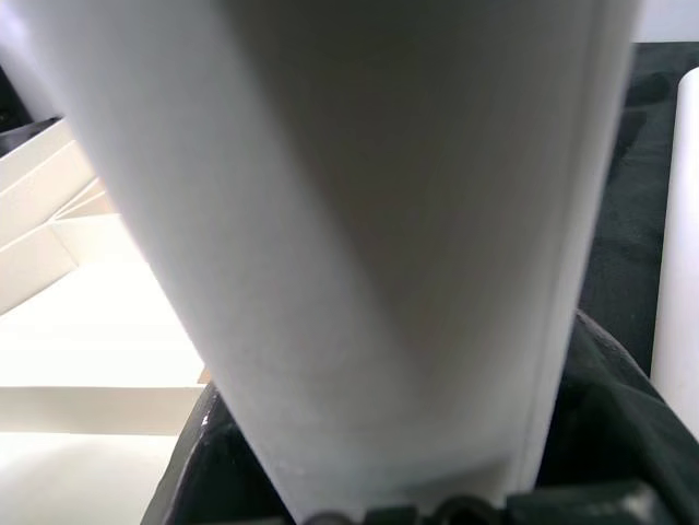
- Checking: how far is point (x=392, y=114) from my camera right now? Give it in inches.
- Roughly 1.7 inches from the viewpoint.
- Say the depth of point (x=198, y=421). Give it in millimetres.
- The camera is 66 millimetres from point (x=198, y=421).
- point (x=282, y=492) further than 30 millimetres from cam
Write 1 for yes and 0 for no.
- 1
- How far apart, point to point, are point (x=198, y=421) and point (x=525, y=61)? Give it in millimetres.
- Just about 63 millimetres.
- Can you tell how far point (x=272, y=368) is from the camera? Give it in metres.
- Close to 0.058 metres.
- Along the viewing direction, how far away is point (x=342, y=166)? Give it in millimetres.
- 46 millimetres.
